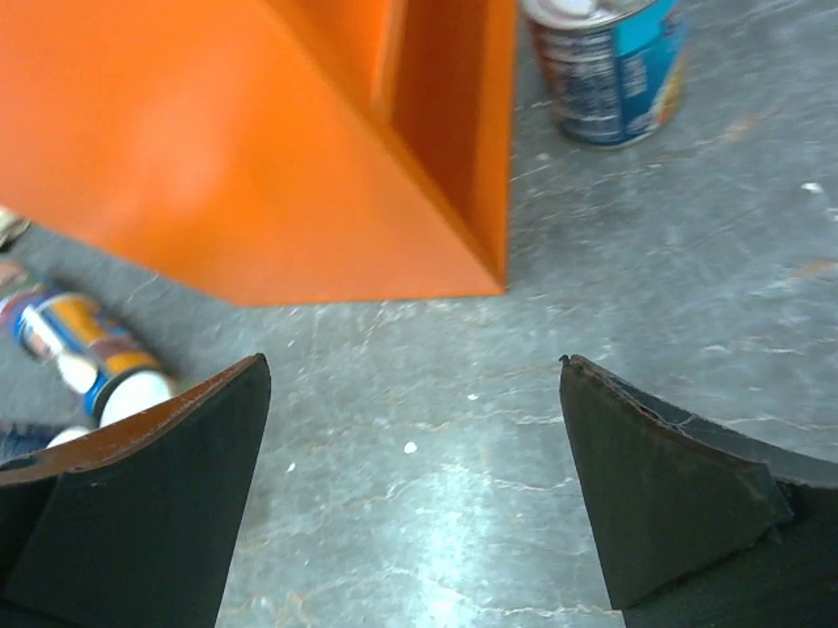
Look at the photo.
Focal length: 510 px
Question: lateral delta fingertips to the blue can at (612, 59)
I need it in cm. Answer in a sentence.
Answer: Measured sideways from the fingers, the position of the blue can at (612, 59) is 10.5 cm to the right.

Question: how far to the white lid at (147, 389) from the fingertips
I need it in cm. Answer in a sentence.
Answer: From the end effector fingertips to the white lid at (147, 389) it is 29.3 cm.

Question: Along the approach direction, how far is the blue can at (612, 59) past the fingertips in cm? Answer in a sentence.
Answer: The gripper's remaining advance to be level with the blue can at (612, 59) is 19.3 cm.

